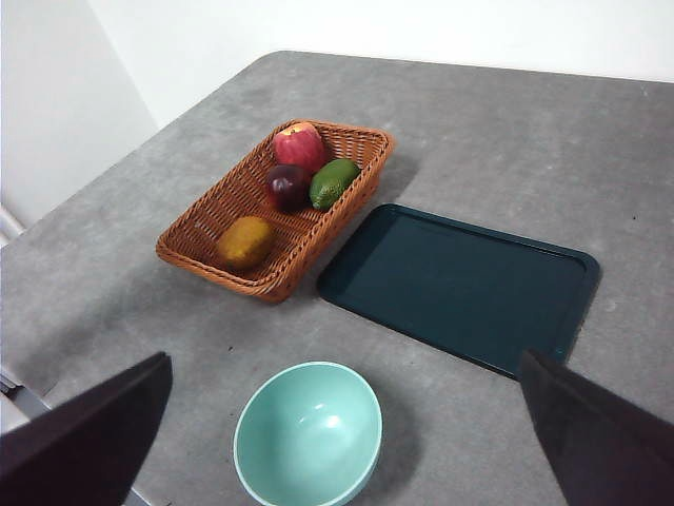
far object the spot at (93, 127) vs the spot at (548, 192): the spot at (93, 127)
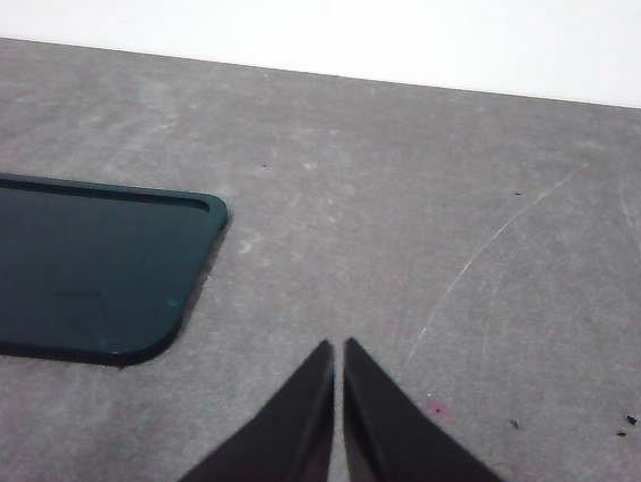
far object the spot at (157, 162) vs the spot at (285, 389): the spot at (157, 162)
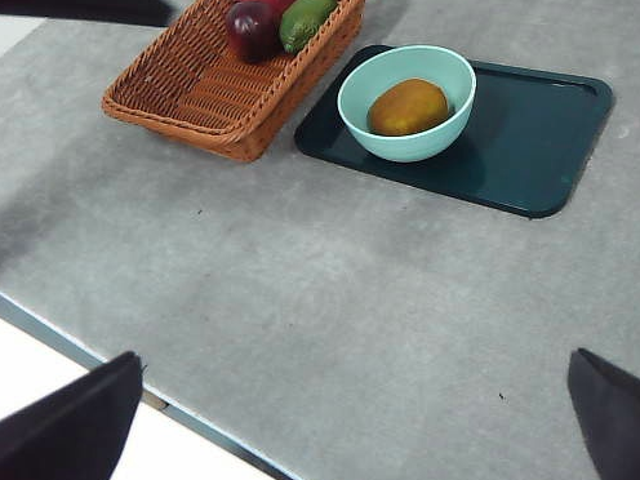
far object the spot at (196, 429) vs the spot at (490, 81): the spot at (490, 81)
